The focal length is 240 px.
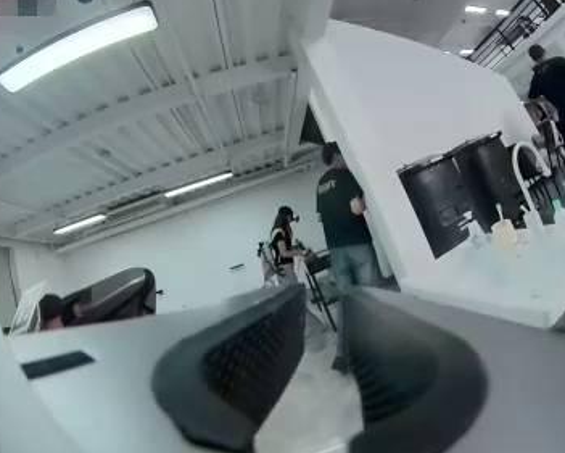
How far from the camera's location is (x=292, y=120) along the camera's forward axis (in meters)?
3.017

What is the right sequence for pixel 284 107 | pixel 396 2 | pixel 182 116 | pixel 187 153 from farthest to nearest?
pixel 396 2
pixel 187 153
pixel 284 107
pixel 182 116

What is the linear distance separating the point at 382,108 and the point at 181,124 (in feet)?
8.028

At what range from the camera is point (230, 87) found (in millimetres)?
2050

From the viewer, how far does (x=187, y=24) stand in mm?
1402

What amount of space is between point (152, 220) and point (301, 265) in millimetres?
3395

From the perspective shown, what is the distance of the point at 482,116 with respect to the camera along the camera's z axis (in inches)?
98.99

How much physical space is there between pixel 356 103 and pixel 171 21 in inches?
60.18

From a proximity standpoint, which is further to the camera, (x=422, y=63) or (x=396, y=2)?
(x=396, y=2)

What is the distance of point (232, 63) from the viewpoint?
78.00 inches

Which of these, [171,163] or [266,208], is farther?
[266,208]

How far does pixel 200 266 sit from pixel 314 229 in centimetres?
231.9

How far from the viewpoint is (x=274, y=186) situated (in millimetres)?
4883

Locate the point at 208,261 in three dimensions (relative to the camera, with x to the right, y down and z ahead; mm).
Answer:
(-1423, 700, 4788)

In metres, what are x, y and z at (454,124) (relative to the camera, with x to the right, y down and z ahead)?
(2.228, -1.243, 2.463)

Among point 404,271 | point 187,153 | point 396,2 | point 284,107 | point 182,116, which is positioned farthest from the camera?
point 396,2

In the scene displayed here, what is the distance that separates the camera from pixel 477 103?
8.357 ft

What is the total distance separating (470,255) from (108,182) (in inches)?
175.53

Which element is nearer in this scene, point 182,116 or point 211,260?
point 182,116

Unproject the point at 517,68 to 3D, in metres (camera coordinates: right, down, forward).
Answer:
(5.574, -3.512, 3.324)

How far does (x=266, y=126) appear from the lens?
11.425ft

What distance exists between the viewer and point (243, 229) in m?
4.824

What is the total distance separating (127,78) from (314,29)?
1.666 metres
